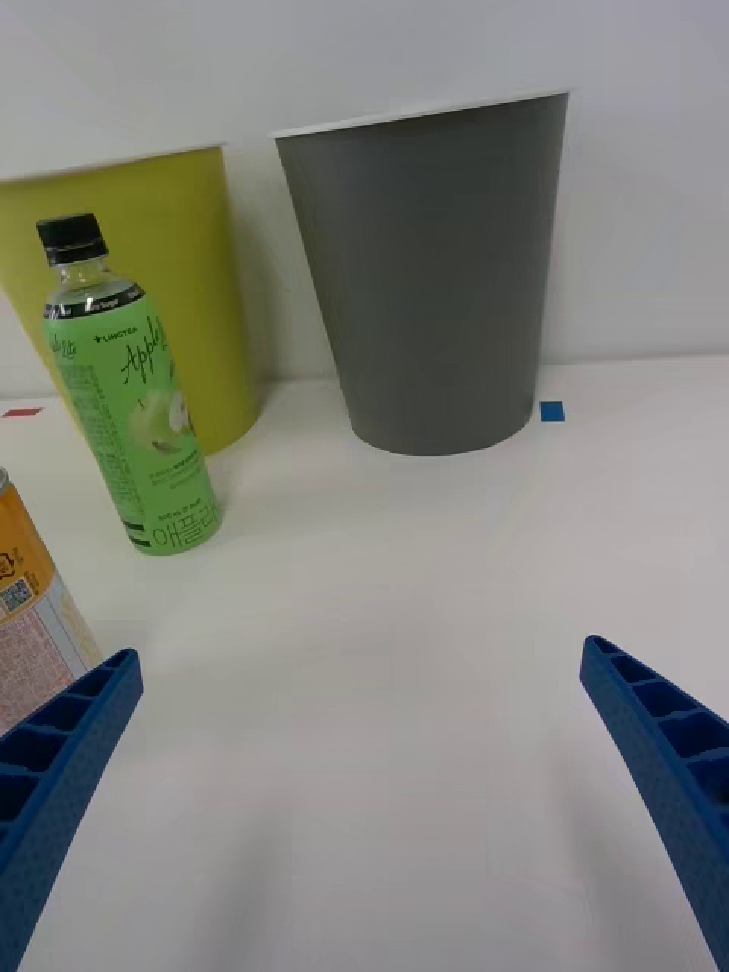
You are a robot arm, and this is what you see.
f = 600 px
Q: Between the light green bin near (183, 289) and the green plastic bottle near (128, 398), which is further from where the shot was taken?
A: It would be the light green bin.
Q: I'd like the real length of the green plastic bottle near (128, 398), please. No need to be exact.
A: It's 0.21m long.
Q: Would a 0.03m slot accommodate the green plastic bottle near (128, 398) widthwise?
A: No.
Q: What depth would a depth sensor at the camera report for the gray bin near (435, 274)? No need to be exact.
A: That's 0.38m.
